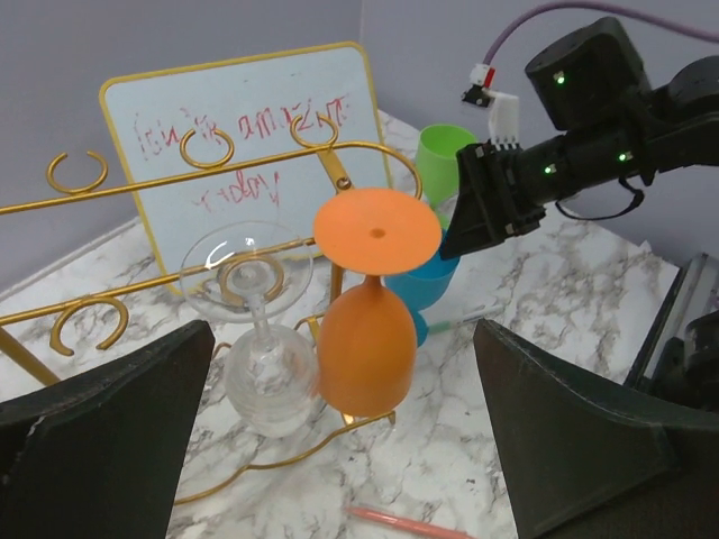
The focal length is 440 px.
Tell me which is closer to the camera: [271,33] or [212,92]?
[212,92]

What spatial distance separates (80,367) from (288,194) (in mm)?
344

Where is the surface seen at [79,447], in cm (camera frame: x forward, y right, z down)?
(7.9, -5.2, 3.1)

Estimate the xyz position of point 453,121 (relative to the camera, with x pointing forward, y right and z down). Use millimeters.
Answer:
(895, 184, -312)

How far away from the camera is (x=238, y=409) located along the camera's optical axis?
0.311m

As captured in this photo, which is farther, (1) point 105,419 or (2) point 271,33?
(2) point 271,33

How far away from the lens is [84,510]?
81 millimetres

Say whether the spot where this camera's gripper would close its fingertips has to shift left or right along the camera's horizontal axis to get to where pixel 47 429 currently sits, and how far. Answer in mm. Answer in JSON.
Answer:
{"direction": "left", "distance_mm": 45}

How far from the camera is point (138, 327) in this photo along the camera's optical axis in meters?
0.583

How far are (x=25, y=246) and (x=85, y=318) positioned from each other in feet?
0.443

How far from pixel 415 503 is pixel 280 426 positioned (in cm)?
23.5

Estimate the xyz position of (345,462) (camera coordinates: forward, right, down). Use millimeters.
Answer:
(497, -20, 212)

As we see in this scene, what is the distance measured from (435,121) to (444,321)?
0.491 meters

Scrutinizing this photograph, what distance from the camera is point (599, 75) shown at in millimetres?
330

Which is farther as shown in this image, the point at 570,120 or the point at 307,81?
the point at 307,81

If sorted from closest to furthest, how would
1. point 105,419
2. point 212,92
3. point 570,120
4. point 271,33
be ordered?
1. point 105,419
2. point 570,120
3. point 212,92
4. point 271,33

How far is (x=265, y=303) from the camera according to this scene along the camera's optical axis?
227 millimetres

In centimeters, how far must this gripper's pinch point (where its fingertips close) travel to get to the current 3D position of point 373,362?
16.6

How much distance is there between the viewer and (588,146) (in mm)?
365

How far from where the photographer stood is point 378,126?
25.44 inches

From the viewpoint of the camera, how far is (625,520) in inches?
2.70

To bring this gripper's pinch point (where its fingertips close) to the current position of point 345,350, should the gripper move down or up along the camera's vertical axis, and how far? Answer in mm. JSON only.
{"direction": "down", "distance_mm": 35}

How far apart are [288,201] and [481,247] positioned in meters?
0.292

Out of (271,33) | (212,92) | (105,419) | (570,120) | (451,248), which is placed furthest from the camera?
(271,33)

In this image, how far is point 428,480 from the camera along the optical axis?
0.492 m

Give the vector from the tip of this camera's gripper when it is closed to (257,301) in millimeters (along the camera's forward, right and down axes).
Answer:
(76, -47, -5)

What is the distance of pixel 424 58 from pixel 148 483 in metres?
0.903
